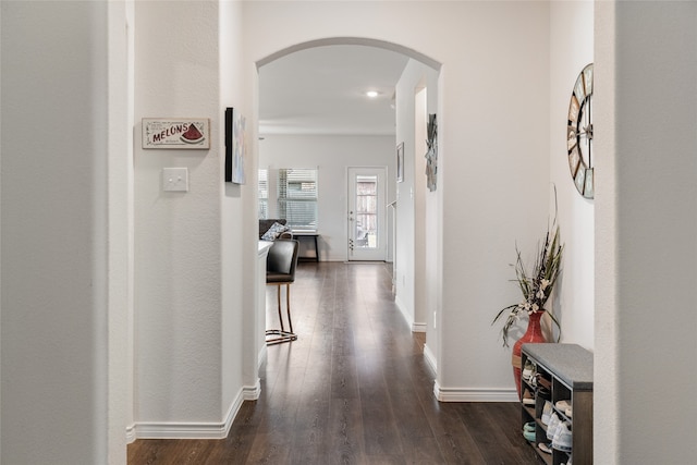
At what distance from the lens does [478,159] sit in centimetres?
318

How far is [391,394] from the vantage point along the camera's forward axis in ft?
11.0

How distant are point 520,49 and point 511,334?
5.35 feet

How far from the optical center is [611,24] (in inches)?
59.2

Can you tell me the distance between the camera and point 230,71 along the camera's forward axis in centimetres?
286

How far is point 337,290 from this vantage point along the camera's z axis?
7500 millimetres

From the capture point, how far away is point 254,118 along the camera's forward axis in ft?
10.7

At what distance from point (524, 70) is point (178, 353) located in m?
2.41

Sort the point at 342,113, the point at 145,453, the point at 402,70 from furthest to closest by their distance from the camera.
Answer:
the point at 342,113, the point at 402,70, the point at 145,453

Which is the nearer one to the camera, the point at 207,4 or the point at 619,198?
the point at 619,198

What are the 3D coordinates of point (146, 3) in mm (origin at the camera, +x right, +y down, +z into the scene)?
(-951, -1076, 2635)

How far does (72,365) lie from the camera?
4.57 ft

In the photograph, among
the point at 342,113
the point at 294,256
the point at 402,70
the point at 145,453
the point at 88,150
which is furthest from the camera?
the point at 342,113

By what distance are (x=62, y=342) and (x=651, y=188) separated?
1577 millimetres

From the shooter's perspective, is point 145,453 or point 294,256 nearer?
point 145,453

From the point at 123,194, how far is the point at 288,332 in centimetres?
359

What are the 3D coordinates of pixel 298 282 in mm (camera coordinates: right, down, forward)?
(-723, 731, 8172)

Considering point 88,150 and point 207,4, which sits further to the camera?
point 207,4

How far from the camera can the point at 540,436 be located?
251 cm

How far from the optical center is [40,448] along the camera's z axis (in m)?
1.40

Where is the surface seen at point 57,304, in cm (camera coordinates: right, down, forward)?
(-73, 18, 139)

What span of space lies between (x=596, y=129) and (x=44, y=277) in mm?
1543

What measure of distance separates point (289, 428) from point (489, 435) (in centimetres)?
99
